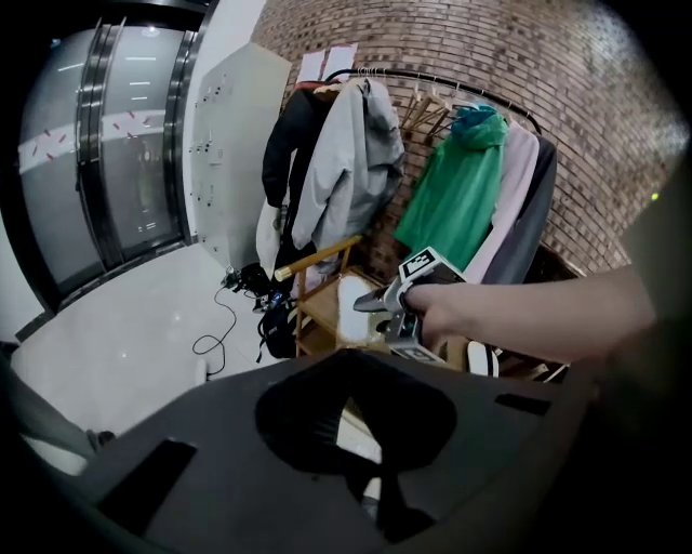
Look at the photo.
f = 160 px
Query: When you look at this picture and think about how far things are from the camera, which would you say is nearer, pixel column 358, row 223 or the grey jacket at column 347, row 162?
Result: The grey jacket at column 347, row 162.
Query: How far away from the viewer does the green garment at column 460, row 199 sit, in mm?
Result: ~395 millimeters.
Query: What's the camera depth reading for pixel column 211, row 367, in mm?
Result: ~711 millimeters.
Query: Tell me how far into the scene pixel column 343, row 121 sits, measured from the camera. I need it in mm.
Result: ~414 millimeters.
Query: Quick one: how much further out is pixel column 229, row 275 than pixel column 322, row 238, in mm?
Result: ~565 millimeters.
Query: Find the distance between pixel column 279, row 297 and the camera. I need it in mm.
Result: ~1117 millimeters.
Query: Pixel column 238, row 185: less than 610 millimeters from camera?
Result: Nope.
